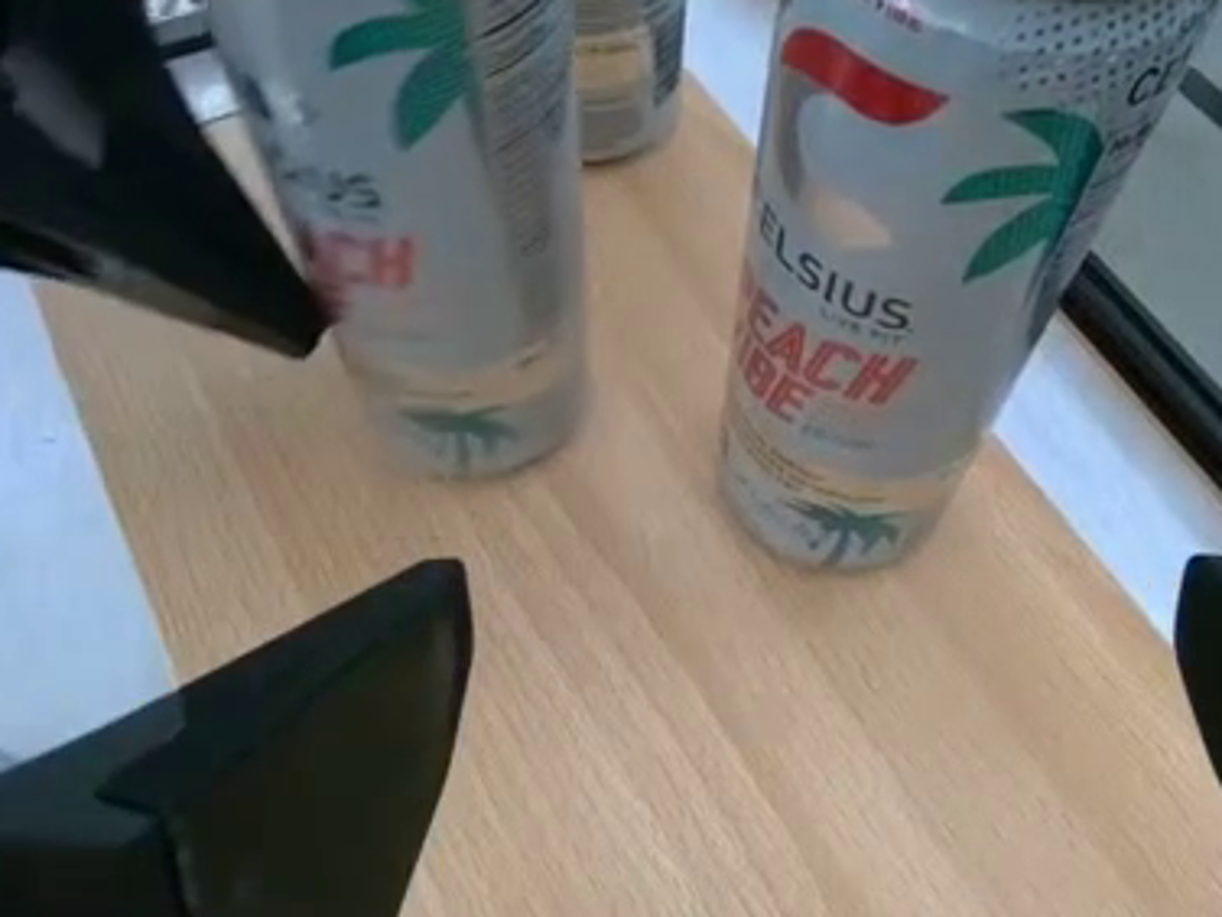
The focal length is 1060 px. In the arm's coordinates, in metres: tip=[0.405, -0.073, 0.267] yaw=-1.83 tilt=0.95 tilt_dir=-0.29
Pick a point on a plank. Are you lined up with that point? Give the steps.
Plank: at (765, 804)
Spot straight below the gripper: (759, 877)
Gap right in the image ≈ 0.002 m
Gap up in the image ≈ 0.014 m
Image right, in the arm's axes = (cos(yaw), sin(yaw)) = (cos(-1.83), sin(-1.83)) = (-0.256, -0.967)
Image up, in the arm's axes = (-sin(yaw), cos(yaw)) = (0.967, -0.256)
Move = gap right × image right + gap up × image up = 0.002 × (-0.256, -0.967) + 0.014 × (0.967, -0.256) = (0.013, -0.006) m
New position = tip + move = (0.405, -0.073) + (0.013, -0.006) = (0.418, -0.079) m
Length of the move = √(0.013² + (-0.006)²) = 0.014 m
Lined up (within 0.02 m)? 0.014 < 0.02, so yes
